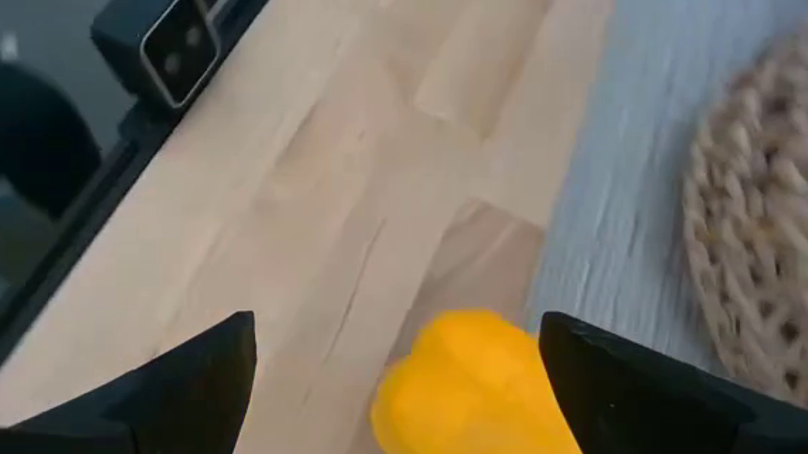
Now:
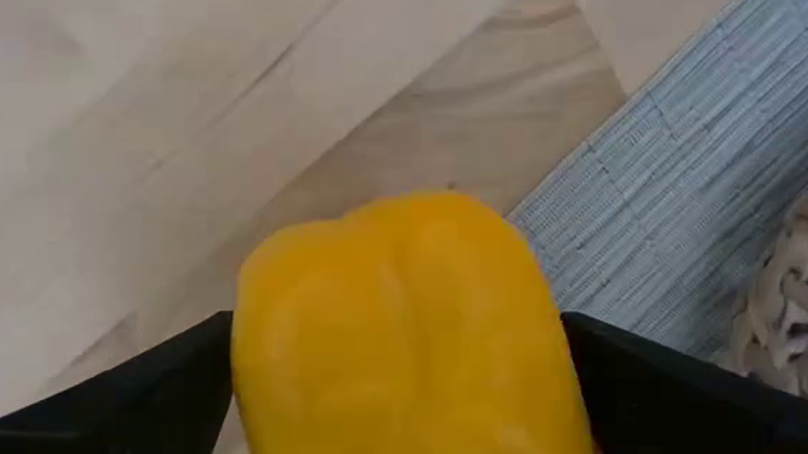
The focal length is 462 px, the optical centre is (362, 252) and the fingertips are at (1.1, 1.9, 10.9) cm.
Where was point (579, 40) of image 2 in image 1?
[499, 217]
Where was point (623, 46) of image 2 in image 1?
[525, 208]
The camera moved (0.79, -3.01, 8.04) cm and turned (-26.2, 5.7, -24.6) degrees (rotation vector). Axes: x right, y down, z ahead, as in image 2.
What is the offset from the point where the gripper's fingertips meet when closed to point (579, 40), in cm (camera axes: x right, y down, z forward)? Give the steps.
Same point in image 1: (499, 217)
Lens distortion: small
Corrected for the turn = (499, 217) rotated by (26.2, -5.7, 24.6) degrees = (514, 53)
Disparity in x = 514 - 579 = -65 px
Pixels from centre = 514 - 362 = 152 px
Depth = (focal length · move right - pixels from centre · move ahead) / disparity = (462 · 0.79 - 152 · 8.04) / (-65) = (364.98 - 1222.08) / (-65) = -857.1 / (-65) = 13.2 cm
Right of the camera = (x - centre x) · depth / focal length = (579 - 362) · 13.2 / 462 = 6.2 cm
Down from the camera = (y - centre y) · depth / focal length = (40 - 252) · 13.2 / 462 = -6.1 cm
From the fingertips = (right, down, depth) - fingertips = (6.2, -6.1, 13.2) - (1.1, 1.9, 10.9) = (5.1, -8.0, 2.3) cm
Between the fingers? no
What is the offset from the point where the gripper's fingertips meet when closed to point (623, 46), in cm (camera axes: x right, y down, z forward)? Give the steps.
Same point in image 1: (525, 208)
Lens distortion: small
Corrected for the turn = (525, 208) rotated by (26.2, -5.7, 24.6) degrees = (543, 56)
Disparity in x = 543 - 623 = -80 px
Pixels from centre = 543 - 362 = 181 px
Depth = (focal length · move right - pixels from centre · move ahead) / disparity = (462 · 0.79 - 181 · 8.04) / (-80) = (364.98 - 1455.24) / (-80) = -1090.26 / (-80) = 13.6 cm
Right of the camera = (x - centre x) · depth / focal length = (623 - 362) · 13.6 / 462 = 7.7 cm
Down from the camera = (y - centre y) · depth / focal length = (46 - 252) · 13.6 / 462 = -6.1 cm
From the fingertips = (right, down, depth) - fingertips = (7.7, -6.1, 13.6) - (1.1, 1.9, 10.9) = (6.6, -8.0, 2.7) cm
Between the fingers? no
